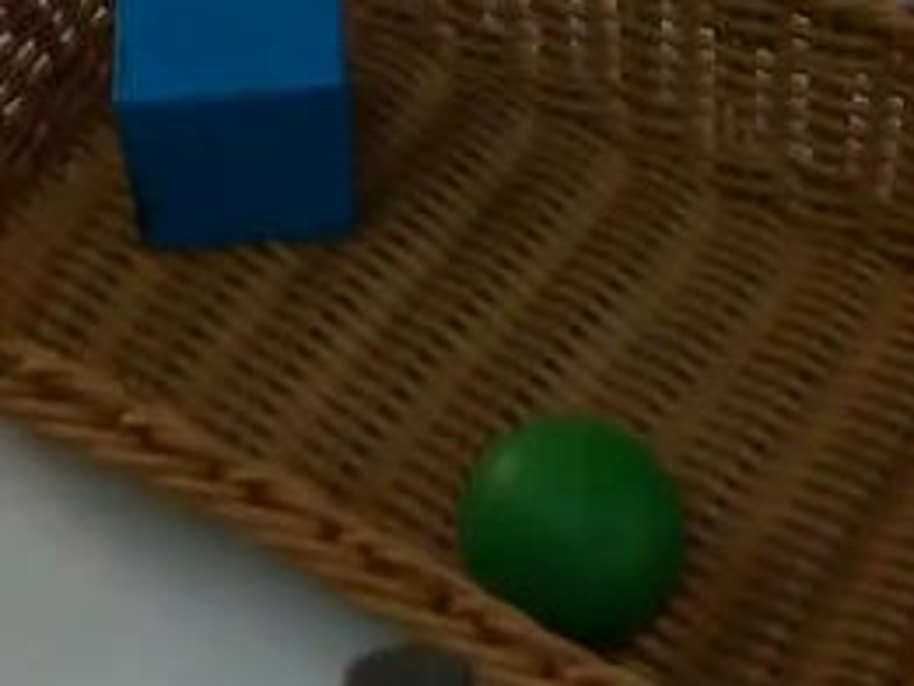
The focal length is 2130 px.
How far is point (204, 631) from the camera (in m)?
0.439
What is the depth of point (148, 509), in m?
0.459
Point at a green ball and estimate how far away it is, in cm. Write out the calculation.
Location: (572, 519)
Edges: (479, 457), (678, 589)
Size in the image = sqrt((678 - 479)^2 + (589 - 457)^2) = 239 px
Actual size: about 4.6 cm
Depth = focal length * actual size / size in the image = 2130 * 4.6 / 239 = 41.0 cm
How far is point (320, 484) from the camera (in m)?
0.455
